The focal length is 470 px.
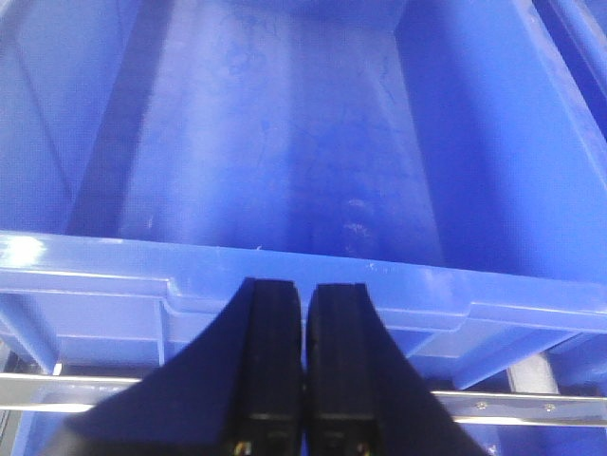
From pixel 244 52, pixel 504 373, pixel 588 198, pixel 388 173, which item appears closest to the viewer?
pixel 588 198

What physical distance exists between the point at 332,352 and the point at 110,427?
42 millimetres

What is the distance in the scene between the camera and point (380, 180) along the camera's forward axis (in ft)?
1.485

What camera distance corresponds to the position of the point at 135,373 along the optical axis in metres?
0.302

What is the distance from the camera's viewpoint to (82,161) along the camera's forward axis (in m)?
0.382

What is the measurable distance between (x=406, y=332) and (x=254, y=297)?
0.518 ft

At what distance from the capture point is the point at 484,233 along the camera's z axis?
35.6cm

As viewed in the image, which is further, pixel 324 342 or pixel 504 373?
pixel 504 373

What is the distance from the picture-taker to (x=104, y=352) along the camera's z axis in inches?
11.10

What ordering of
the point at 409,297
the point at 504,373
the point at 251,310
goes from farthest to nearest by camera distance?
1. the point at 504,373
2. the point at 409,297
3. the point at 251,310

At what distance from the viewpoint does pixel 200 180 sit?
0.409 metres

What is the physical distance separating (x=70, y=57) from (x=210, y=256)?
236 mm

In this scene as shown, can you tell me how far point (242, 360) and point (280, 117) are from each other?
41.0 centimetres

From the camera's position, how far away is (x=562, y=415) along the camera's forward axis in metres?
0.353

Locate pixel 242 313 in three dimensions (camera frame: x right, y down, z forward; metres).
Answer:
(-0.010, 0.023, 0.098)

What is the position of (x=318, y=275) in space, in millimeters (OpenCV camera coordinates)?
(11, 29, 188)

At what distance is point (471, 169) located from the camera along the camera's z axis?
38.3 centimetres

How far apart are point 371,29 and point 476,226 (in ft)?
1.106

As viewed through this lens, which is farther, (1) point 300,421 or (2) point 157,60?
(2) point 157,60

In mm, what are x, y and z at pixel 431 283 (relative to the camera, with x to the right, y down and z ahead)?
(58, 33, 196)

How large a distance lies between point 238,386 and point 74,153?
1.101ft

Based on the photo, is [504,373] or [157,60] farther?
[157,60]

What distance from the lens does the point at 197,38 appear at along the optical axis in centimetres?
52.0
